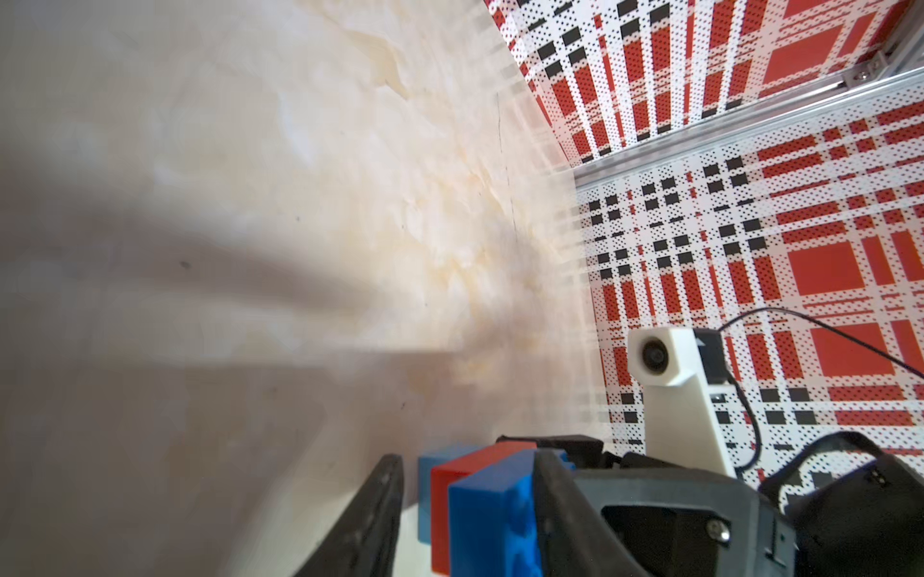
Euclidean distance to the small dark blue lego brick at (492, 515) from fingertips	1.5 cm
